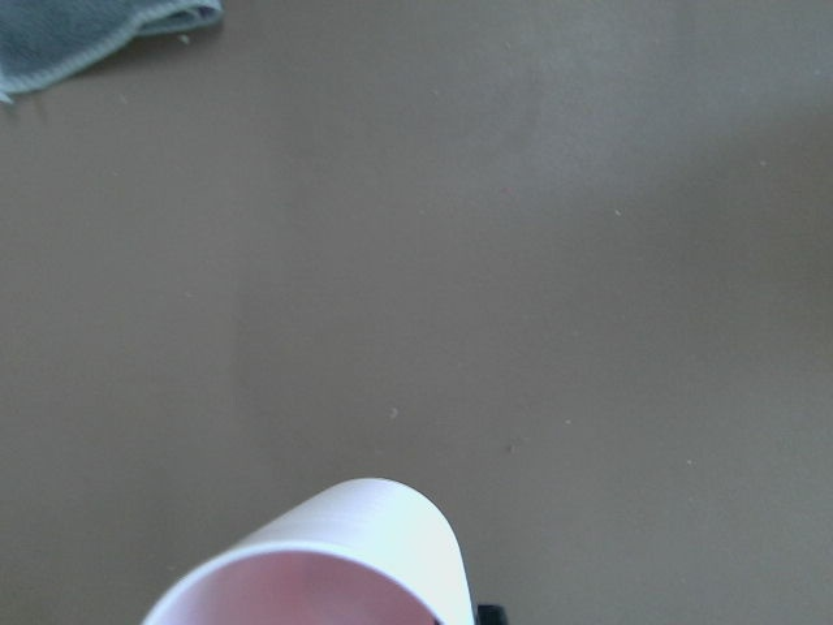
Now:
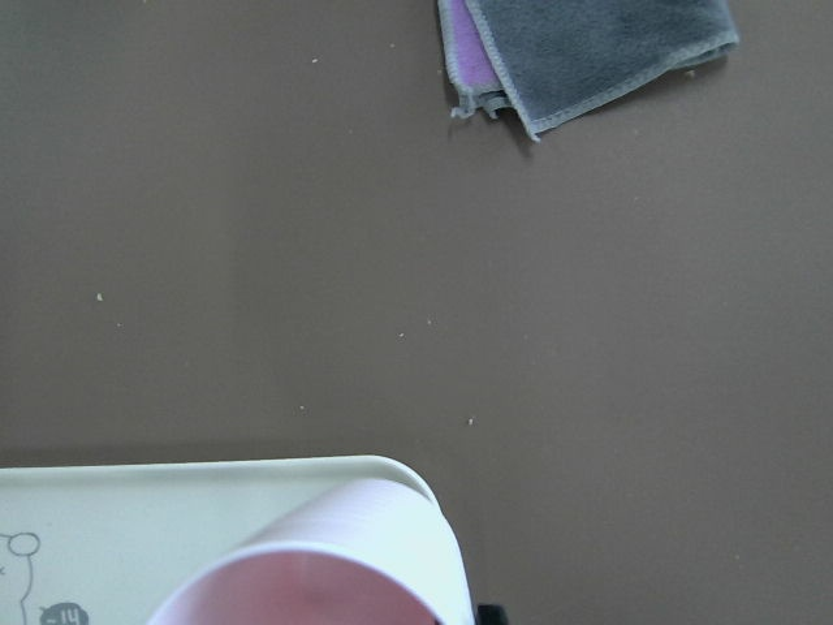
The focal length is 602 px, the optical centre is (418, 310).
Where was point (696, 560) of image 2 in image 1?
[134, 570]
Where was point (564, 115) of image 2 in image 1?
[49, 75]
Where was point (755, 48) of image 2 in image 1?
[253, 15]
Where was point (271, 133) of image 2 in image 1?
out of view
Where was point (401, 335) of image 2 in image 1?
out of view
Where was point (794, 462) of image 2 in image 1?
[240, 470]
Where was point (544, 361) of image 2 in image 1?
[6, 348]
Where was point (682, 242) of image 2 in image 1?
[157, 225]
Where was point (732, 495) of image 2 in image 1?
[175, 502]
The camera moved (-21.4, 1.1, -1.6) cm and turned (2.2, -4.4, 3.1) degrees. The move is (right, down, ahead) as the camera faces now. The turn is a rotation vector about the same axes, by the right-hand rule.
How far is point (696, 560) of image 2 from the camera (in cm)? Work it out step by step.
Match in image 1: (134, 570)
Lens distortion: small
With the camera's turn undone = (134, 570) rotated by (-2.2, 4.4, -3.1) degrees = (199, 603)
Disparity in x = 199 − 696 = -497 px
Pixels from centre = 199 − 418 = -219 px
Depth = (focal length × move right − pixels from centre × move ahead) ÷ disparity = (602 × (-21.4) − (-219) × (-1.6)) ÷ (-497) = (-12882.8 − 350.4) ÷ (-497) = -13233.2 ÷ (-497) = 26.6 cm
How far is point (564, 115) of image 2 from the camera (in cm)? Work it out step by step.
Match in image 1: (49, 75)
Lens distortion: small
With the camera's turn undone = (49, 75) rotated by (-2.2, 4.4, -3.1) degrees = (103, 128)
Disparity in x = 103 − 564 = -461 px
Pixels from centre = 103 − 418 = -315 px
Depth = (focal length × move right − pixels from centre × move ahead) ÷ disparity = (602 × (-21.4) − (-315) × (-1.6)) ÷ (-461) = (-12882.8 − 504) ÷ (-461) = -13386.8 ÷ (-461) = 29.0 cm
